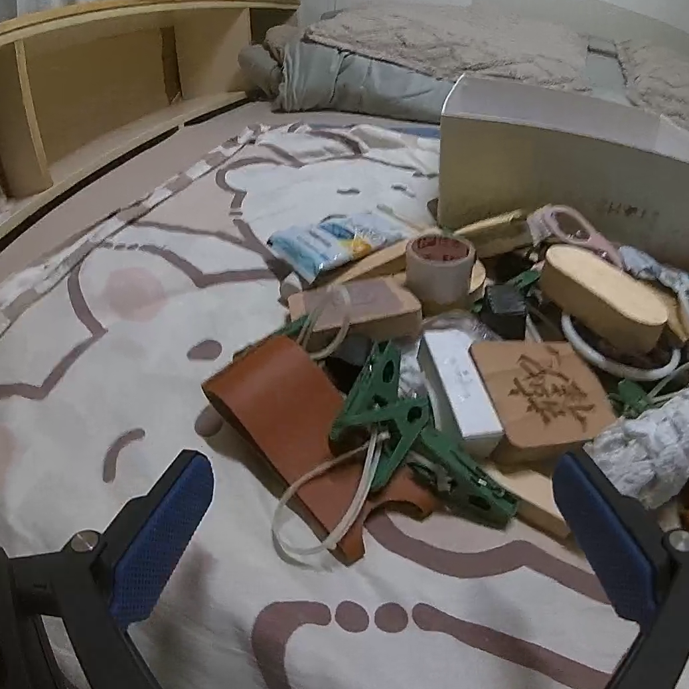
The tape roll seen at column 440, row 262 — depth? 24.1cm
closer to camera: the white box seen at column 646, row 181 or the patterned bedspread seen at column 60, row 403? the patterned bedspread
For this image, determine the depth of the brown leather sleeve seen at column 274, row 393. 17.0cm
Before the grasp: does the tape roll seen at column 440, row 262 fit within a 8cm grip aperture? yes
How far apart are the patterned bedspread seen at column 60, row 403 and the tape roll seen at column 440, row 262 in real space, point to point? 23.9cm
